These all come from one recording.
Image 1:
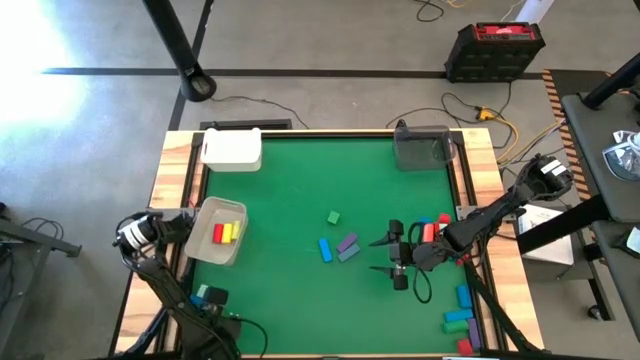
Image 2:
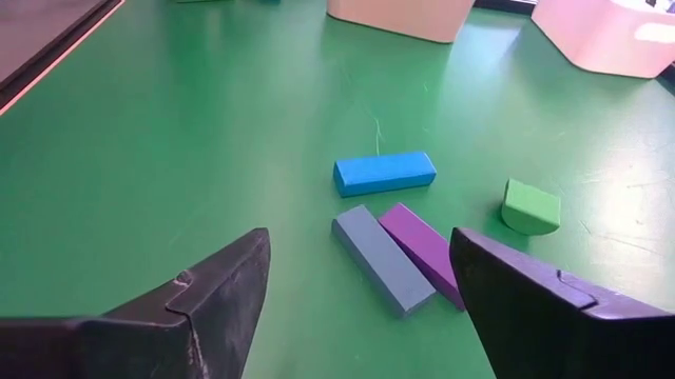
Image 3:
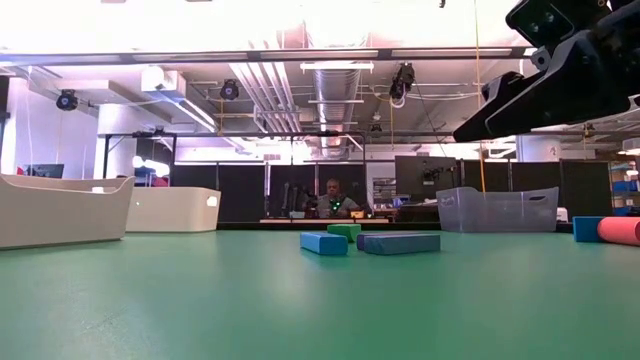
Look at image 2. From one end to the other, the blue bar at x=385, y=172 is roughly 0.077 m.
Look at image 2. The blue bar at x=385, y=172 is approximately 0.028 m in width.
